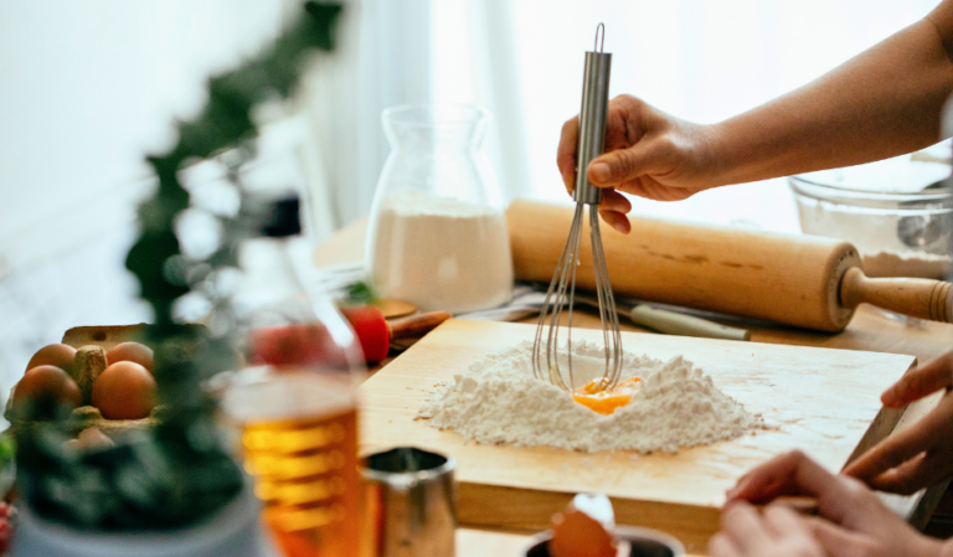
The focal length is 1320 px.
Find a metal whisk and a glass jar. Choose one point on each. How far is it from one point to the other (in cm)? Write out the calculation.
Metal whisk: pixel (575, 240), depth ~ 108.8 cm
Glass jar: pixel (439, 212), depth ~ 130.3 cm
Gap across the image ~ 12.2 cm
Depth gap = 130.3 - 108.8 = 21.5 cm
Total distance = sqrt(gap across the image**2 + depth gap**2) = sqrt(12.2**2 + 21.5**2) = 24.7 cm
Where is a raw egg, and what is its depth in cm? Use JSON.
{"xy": [606, 397], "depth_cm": 101.9}
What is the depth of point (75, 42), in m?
1.728
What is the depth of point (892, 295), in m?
1.236
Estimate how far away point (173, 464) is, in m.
0.669
